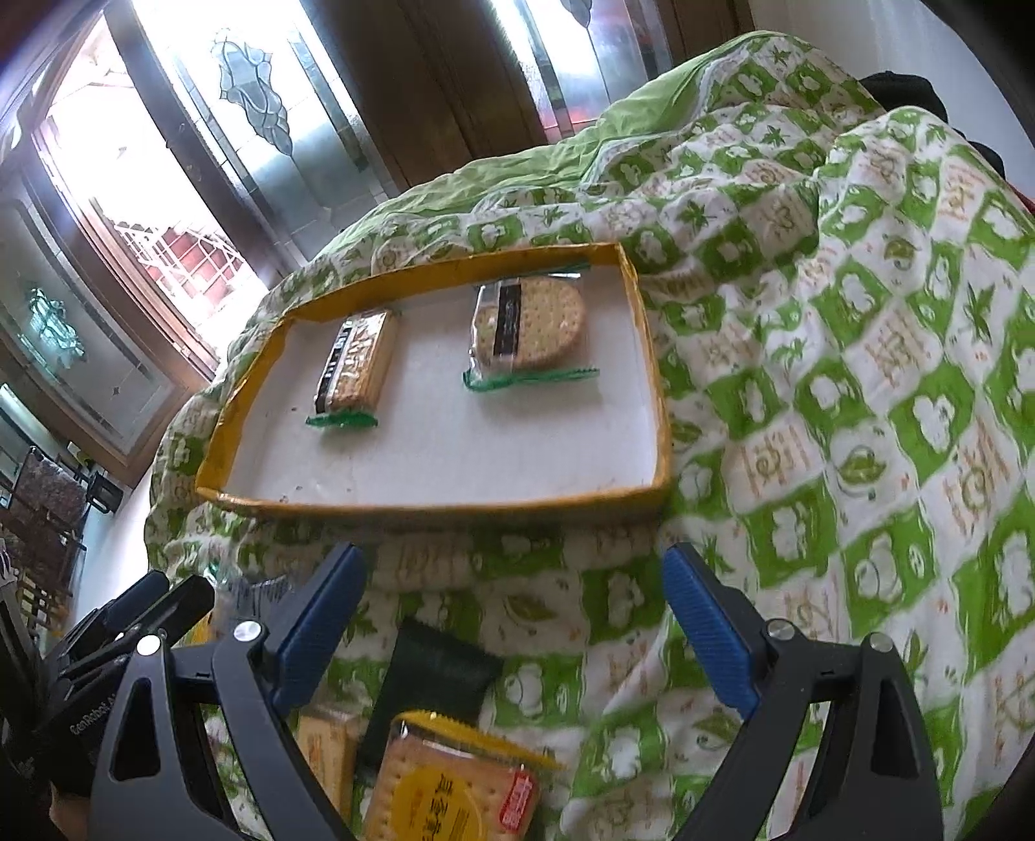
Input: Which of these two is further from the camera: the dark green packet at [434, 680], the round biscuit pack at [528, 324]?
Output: round biscuit pack
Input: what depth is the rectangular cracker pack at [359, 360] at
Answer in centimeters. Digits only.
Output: 26.4
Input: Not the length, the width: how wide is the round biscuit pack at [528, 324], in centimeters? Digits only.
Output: 7.3
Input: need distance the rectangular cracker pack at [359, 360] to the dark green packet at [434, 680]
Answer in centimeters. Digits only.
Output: 21.1
